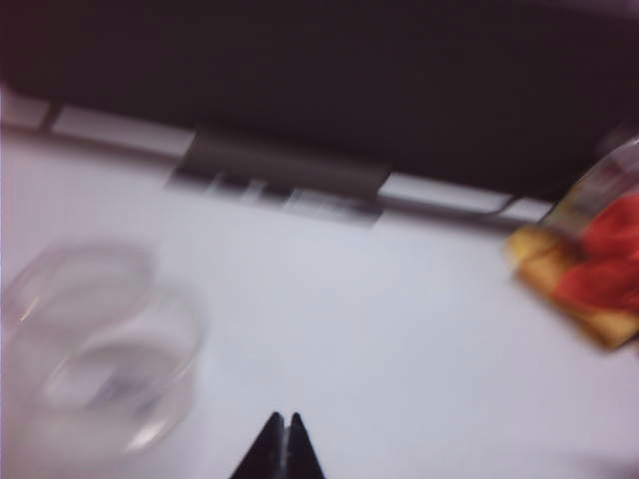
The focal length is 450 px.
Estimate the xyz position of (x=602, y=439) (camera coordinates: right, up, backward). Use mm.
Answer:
(274, -199, -449)

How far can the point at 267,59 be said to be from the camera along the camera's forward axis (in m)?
0.769

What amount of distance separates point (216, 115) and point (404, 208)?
1.268 feet

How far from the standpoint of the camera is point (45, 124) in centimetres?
92.3

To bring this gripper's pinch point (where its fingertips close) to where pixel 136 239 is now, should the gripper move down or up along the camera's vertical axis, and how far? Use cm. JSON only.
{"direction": "up", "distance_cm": 3.4}

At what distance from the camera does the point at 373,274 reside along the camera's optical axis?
636 mm

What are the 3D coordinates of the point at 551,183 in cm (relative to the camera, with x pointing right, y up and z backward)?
(40.4, 9.8, -81.4)

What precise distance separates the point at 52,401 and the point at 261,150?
0.535m

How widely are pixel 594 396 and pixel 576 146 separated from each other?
44.7 cm

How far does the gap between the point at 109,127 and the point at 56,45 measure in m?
0.177

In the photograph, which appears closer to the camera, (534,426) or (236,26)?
(534,426)

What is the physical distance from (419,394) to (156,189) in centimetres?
53.7

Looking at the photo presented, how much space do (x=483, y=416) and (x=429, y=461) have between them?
0.276 ft

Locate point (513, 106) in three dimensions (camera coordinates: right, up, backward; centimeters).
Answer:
(30.9, 21.6, -74.9)

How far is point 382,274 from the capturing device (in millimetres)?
638

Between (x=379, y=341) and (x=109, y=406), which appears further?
(x=379, y=341)

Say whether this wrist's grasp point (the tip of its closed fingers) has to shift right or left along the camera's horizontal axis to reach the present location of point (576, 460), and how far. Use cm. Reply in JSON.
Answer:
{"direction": "right", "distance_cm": 24.4}

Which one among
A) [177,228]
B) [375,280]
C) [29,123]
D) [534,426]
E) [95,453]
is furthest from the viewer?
[29,123]

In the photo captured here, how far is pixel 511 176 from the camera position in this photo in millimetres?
819

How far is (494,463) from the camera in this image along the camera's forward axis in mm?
414

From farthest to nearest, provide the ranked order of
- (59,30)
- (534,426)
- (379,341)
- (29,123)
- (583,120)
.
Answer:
(29,123) → (59,30) → (583,120) → (379,341) → (534,426)

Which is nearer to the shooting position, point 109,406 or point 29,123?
point 109,406

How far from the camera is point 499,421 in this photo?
45.3cm

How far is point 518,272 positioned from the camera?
680mm

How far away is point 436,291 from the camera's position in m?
0.620

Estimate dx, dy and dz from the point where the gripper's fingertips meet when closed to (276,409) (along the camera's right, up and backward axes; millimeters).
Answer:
(-38, -127, -338)

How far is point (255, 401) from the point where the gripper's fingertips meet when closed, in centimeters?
36.8
